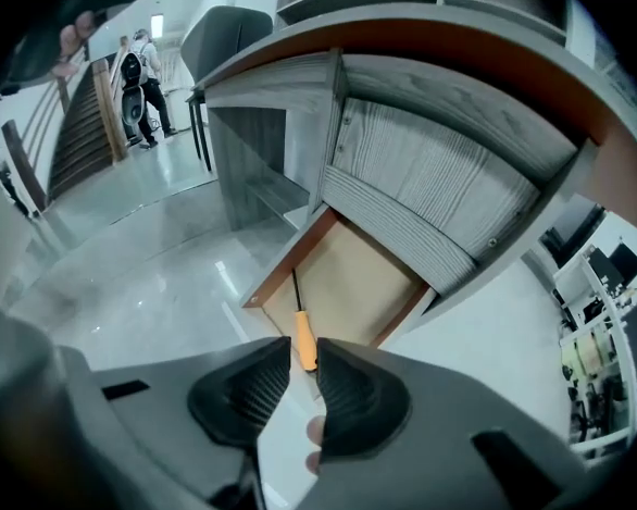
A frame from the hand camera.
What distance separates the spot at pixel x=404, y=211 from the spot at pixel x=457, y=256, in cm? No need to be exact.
7 cm

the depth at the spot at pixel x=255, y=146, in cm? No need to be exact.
63 cm

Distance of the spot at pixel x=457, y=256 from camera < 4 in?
no

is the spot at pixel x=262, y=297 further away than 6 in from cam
yes

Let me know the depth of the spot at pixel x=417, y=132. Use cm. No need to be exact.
11 cm

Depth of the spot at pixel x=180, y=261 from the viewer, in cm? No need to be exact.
70 cm

